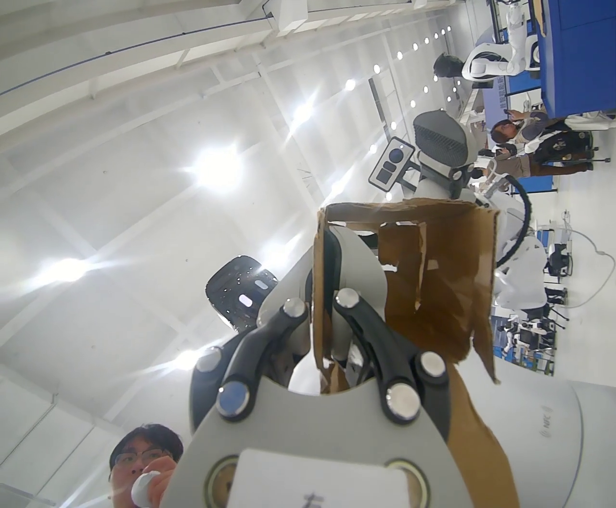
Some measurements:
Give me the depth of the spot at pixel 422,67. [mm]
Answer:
Depth: 6171 millimetres.
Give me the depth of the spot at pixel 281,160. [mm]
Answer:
Depth: 4430 millimetres.
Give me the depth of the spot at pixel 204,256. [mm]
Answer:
Depth: 3857 millimetres.
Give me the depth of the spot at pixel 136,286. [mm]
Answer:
Depth: 3346 millimetres.
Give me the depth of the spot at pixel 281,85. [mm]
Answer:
Depth: 4236 millimetres.
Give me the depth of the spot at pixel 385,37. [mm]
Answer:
Depth: 5420 millimetres.
